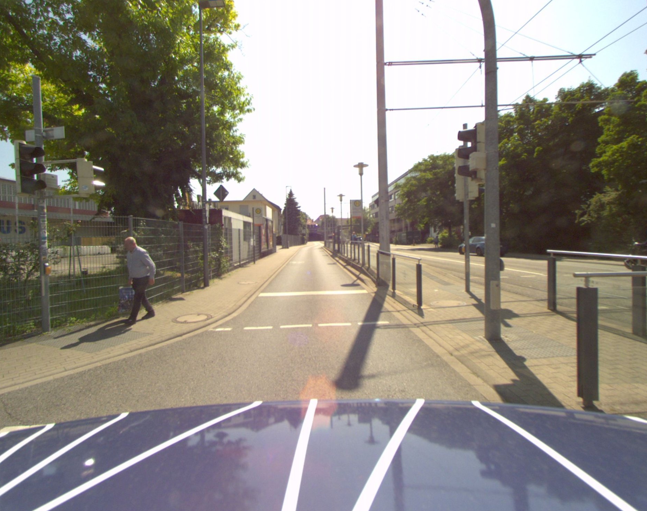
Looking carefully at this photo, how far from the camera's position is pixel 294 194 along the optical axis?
69.9 meters

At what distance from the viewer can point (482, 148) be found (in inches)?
177

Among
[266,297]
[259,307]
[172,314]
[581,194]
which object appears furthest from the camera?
[581,194]

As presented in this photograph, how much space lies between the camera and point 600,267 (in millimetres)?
13518

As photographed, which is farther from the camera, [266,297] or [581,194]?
[581,194]

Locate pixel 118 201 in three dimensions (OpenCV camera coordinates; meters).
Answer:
(-8.70, -2.28, 12.95)

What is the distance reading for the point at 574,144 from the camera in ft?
77.0

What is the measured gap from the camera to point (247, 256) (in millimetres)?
18283

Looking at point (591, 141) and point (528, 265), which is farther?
point (591, 141)

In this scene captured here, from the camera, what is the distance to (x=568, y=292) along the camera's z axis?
24.8 ft

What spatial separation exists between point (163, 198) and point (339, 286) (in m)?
7.64

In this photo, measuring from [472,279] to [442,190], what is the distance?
29.7m

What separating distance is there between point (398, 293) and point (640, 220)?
16447mm

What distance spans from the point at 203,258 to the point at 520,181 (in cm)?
2436

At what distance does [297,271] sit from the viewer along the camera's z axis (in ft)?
53.7

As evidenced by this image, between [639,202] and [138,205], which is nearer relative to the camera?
[138,205]

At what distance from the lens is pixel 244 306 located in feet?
26.7

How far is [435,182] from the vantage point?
37.1 metres

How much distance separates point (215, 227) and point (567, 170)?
2884 centimetres

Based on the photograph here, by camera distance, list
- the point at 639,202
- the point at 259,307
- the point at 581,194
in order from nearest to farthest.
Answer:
the point at 259,307
the point at 639,202
the point at 581,194

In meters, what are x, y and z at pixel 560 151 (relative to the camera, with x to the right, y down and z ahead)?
(18.70, -8.23, 25.24)

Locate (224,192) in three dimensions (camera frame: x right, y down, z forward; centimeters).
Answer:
(-326, -205, 1002)

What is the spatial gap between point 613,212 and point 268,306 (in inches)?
781
